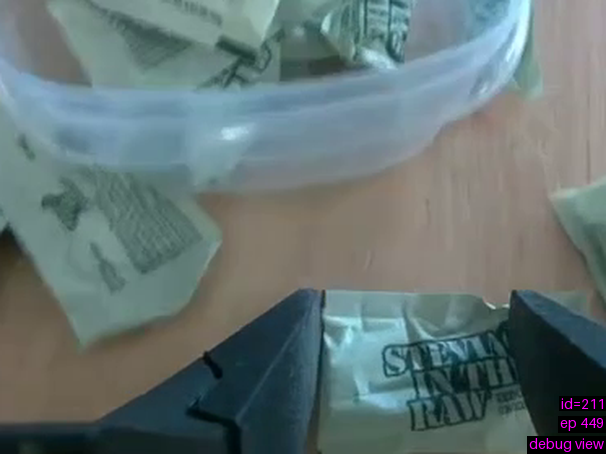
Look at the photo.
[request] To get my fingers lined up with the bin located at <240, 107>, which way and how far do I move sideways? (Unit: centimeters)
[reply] left 3.0 centimetres
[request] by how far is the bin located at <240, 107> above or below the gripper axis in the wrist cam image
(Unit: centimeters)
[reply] up 4.5 centimetres
